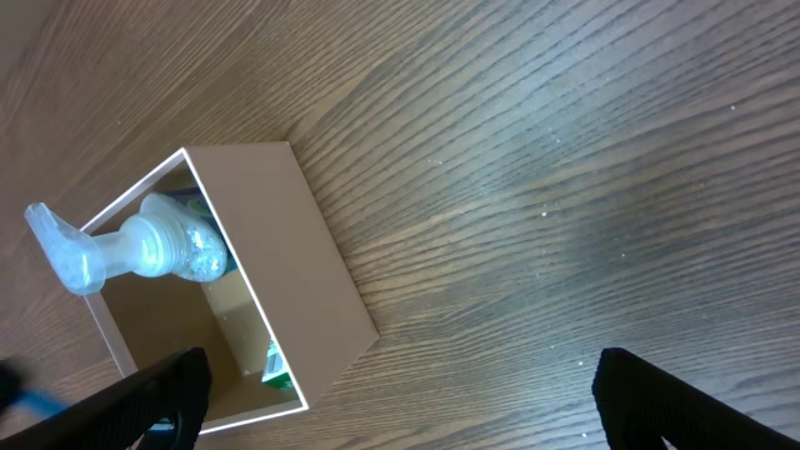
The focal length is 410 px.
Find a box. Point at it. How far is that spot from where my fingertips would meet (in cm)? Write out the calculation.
Where the fingertips would meet: at (395, 372), depth ≈ 9.5 cm
Box: at (284, 300), depth ≈ 27.4 cm
Ahead = object depth − fingertip depth = 27.4 − 9.5 = 17.9 cm
Right of the fingertips ≈ -7.5 cm
Down from the fingertips ≈ 1.7 cm
Straight-line distance = √(ahead² + right² + down²) = √(17.9² + (-7.5)² + 1.7²) = 19.5 cm
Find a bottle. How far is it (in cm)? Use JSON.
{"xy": [165, 243], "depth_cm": 25.5}
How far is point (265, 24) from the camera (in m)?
0.335
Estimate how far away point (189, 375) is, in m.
0.088
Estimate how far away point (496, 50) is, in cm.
26.5
